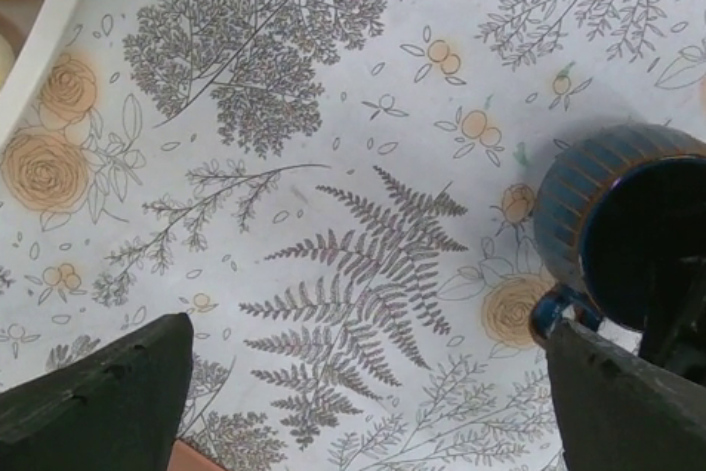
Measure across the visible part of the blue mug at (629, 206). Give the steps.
Real size: about 10.4 cm
Edge pixels: (531, 326), (688, 135)
Apparent size = sqrt((688 - 531)^2 + (326 - 135)^2) = 247 px
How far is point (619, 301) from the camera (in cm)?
25.5
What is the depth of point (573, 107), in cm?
29.2
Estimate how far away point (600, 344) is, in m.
0.119
